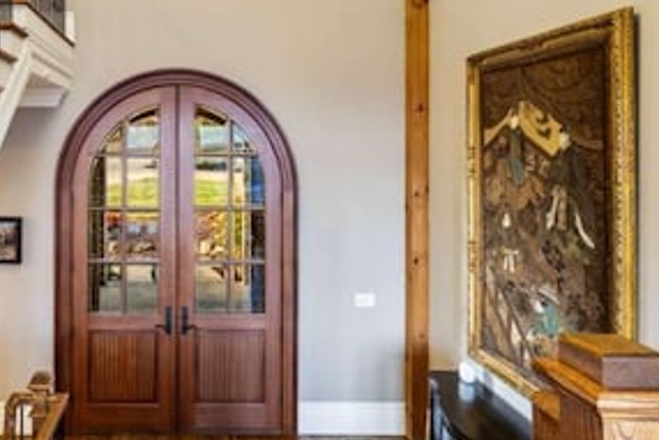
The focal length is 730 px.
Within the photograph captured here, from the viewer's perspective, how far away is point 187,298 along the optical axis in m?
4.95

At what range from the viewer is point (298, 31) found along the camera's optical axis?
492 centimetres

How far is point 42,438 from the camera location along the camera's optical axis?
3.11 m

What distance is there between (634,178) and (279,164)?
2618mm

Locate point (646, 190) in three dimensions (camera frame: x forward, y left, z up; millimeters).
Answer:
(2720, -1026, 118)

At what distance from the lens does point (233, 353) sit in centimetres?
504

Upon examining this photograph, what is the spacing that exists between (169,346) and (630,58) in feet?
11.0

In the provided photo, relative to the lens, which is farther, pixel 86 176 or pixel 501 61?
pixel 86 176

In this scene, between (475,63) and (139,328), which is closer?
(475,63)

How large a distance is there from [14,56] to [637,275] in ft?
8.77

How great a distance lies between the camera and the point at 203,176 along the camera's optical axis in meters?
4.90

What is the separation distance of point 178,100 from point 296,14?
3.27ft

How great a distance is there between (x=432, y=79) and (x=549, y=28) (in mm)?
1627

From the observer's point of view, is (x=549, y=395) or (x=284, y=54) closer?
(x=549, y=395)

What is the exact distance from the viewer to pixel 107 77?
15.4ft

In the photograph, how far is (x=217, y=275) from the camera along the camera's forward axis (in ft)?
16.4

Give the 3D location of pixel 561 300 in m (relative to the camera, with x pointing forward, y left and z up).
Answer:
(3.23, -0.89, -0.30)

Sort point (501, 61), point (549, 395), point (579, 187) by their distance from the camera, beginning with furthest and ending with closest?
point (501, 61) > point (579, 187) > point (549, 395)

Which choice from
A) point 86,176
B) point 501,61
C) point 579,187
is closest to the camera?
point 579,187

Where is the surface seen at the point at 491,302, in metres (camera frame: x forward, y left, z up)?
(3.92, -0.76, -0.39)

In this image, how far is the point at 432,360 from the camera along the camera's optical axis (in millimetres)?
5011

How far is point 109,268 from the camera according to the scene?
4.84m

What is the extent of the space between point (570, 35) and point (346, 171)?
7.30 feet
